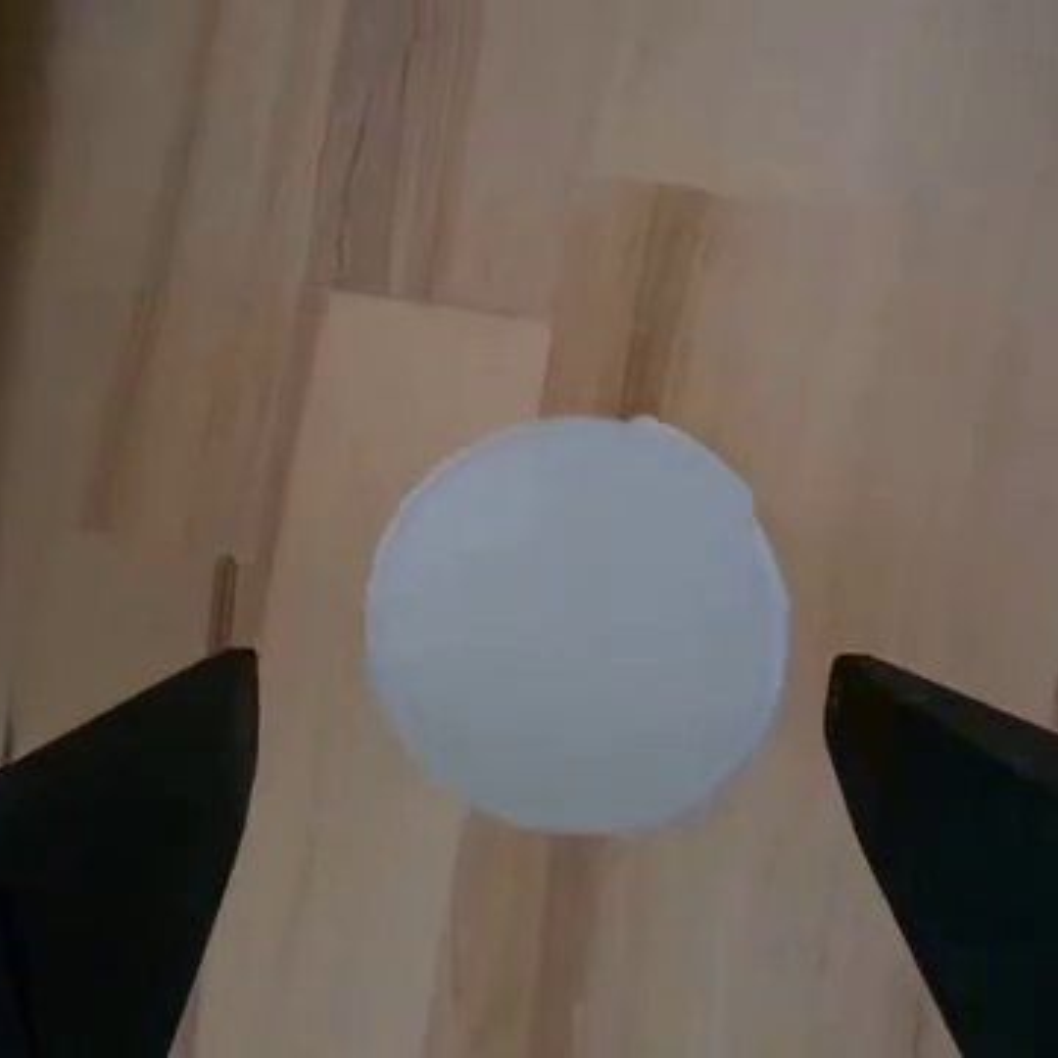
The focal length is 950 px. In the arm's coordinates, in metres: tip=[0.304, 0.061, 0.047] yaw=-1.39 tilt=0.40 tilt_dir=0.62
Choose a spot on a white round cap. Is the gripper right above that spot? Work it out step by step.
White round cap: pixel (580, 621)
Spot straight below the gripper: (564, 703)
Gap right in the picture ≈ 0.003 m
Gap up in the picture ≈ 0.011 m
Picture right, in the arm's axes = (cos(yaw), sin(yaw)) = (cos(-1.39), sin(-1.39)) = (0.180, -0.984)
Picture up, in the arm's axes = (-sin(yaw), cos(yaw)) = (0.984, 0.180)
Move = gap right · picture right + gap up · picture up = 0.003 · (0.180, -0.984) + 0.011 · (0.984, 0.180) = (0.011, -0.001) m
Target = tip + move = (0.304, 0.061) + (0.011, -0.001) = (0.315, 0.060) m
Distance to move = √(0.011² + (-0.001)²) = 0.011 m
Lined up (within 0.02 m)? 0.011 < 0.02, so yes
